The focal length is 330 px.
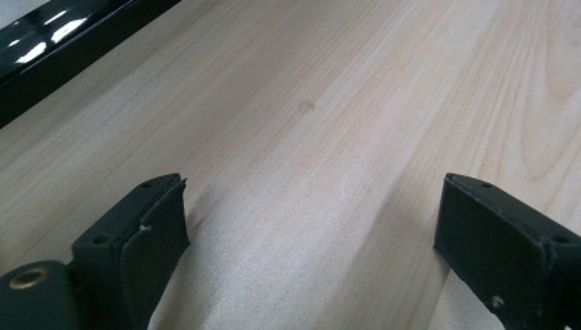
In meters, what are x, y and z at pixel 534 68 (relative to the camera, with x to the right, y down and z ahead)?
(0.102, -0.041, 0.143)

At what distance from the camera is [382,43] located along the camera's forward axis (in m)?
0.148

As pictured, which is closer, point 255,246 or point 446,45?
point 255,246

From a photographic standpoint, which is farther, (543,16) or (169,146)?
(543,16)

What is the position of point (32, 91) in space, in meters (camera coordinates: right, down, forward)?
(-0.097, -0.028, 0.122)

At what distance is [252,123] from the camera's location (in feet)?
0.407

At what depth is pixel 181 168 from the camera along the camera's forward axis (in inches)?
4.47

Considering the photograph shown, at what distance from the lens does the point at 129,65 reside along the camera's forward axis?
13.7 centimetres

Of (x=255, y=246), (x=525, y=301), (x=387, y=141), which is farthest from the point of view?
(x=387, y=141)

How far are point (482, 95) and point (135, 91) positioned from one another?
0.137 m

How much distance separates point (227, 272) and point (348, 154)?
5.7cm

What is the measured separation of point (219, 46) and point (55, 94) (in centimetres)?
6.8

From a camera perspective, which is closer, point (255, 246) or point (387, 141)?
point (255, 246)

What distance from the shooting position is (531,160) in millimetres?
120

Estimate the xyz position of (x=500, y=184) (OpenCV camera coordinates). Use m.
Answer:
(0.071, 0.007, 0.114)

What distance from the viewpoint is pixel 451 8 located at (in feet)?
0.532

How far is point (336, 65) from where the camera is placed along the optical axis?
0.141 m

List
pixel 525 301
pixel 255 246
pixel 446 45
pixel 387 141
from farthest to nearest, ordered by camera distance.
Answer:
pixel 446 45
pixel 387 141
pixel 255 246
pixel 525 301

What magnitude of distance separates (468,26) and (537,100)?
0.152ft

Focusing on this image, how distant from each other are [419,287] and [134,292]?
0.076 m

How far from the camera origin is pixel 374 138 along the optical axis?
0.401ft

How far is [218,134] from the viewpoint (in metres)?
0.121

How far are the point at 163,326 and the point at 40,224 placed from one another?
0.052 meters
